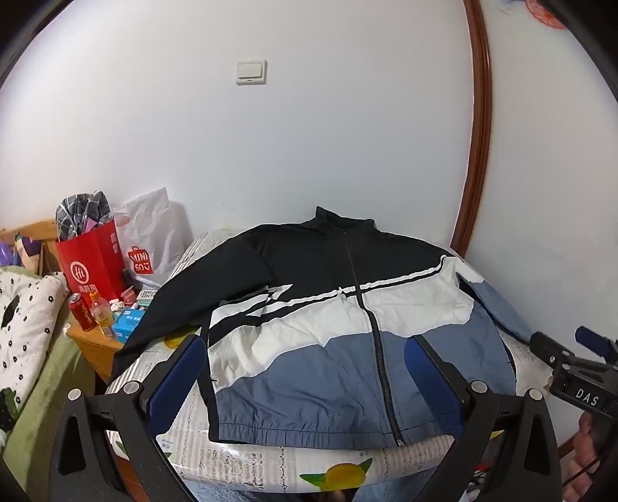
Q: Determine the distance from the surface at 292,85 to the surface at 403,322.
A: Around 69.1 cm, point to point.
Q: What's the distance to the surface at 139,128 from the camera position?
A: 54.4 cm.
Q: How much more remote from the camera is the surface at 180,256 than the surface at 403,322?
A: The surface at 180,256 is farther by 29.8 cm.
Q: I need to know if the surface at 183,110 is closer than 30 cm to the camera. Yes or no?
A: No.
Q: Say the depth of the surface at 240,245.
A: Roughly 56.4 cm from the viewpoint.
